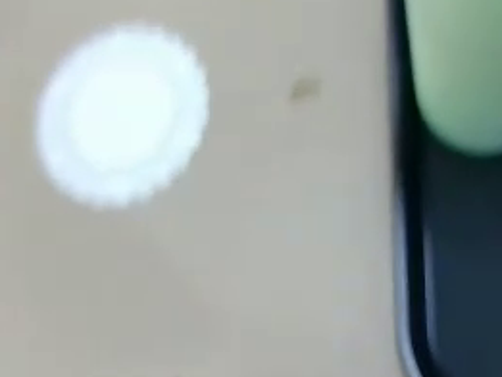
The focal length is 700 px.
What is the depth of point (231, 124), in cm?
35.8
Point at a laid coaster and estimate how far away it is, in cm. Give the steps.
Position in the image: (125, 102)
Edges: (55, 184), (189, 49)
Apparent span = sqrt((189 - 55)^2 + (184 - 49)^2) = 190 px
True span: about 10.3 cm
Depth = focal length * true span / apparent span = 700 * 10.3 / 190 = 37.9 cm
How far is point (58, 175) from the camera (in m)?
0.358
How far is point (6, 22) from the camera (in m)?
0.396
